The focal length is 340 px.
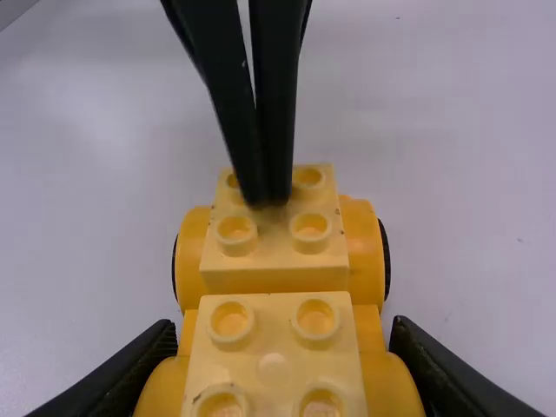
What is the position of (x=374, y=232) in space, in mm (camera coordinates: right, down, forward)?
(25, 5, 87)

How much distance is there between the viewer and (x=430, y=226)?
129mm

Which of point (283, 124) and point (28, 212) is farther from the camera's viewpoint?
point (28, 212)

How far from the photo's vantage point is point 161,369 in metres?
0.07

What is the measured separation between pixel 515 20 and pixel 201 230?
10.73 inches

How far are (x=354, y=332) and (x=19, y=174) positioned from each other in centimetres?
18.2

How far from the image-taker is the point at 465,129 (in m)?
0.16

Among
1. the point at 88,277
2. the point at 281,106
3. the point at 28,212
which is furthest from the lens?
the point at 28,212

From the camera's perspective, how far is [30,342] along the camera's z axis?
112mm

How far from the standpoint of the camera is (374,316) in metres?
0.08

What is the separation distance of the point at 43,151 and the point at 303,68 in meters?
0.15

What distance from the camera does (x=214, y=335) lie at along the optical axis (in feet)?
0.20

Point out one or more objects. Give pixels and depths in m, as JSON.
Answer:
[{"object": "yellow car", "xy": [274, 270], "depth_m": 0.070}]

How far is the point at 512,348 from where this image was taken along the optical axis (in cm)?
9.9

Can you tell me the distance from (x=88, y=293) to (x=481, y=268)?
0.14 metres

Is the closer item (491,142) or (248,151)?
(248,151)

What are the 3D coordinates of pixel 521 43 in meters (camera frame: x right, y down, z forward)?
(0.154, -0.108, 0.214)

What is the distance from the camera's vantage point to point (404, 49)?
219 mm
